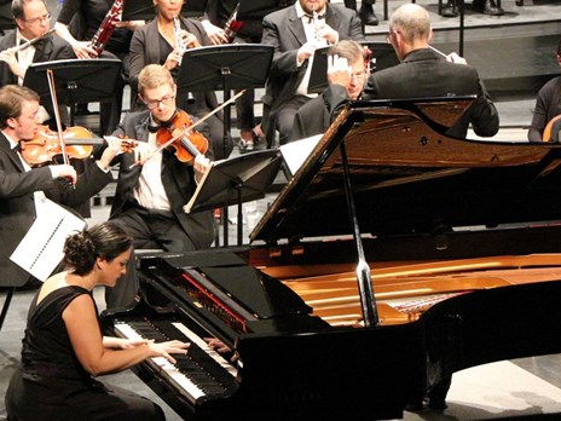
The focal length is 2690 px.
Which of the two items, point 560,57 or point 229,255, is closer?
point 229,255

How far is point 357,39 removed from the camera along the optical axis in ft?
54.3

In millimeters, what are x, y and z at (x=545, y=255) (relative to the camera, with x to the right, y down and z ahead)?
(1121, 191, 11373)

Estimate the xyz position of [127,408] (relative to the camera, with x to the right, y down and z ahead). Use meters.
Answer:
(-0.54, 0.70, 9.53)

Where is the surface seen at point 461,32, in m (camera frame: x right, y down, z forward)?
(1.26, -1.24, 18.79)

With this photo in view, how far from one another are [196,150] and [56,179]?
102cm

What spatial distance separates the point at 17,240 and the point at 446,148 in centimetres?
335

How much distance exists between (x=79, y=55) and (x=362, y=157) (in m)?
6.49

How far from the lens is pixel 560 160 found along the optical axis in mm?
10701

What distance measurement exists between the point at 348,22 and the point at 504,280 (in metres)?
6.05

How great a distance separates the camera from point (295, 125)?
13.6m

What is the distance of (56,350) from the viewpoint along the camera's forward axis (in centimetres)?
935

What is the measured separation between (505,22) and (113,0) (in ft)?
15.6

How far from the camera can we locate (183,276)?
10079 mm

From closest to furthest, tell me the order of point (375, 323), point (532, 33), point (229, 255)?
point (375, 323), point (229, 255), point (532, 33)

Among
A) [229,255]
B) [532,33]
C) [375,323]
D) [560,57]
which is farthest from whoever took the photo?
[532,33]

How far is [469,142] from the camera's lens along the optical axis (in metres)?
10.0

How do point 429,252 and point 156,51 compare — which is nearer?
point 429,252

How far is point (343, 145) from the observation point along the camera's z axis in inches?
367

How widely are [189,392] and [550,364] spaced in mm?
4519

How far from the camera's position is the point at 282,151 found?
1195 cm

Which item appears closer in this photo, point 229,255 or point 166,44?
point 229,255

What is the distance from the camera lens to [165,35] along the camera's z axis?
15869 mm
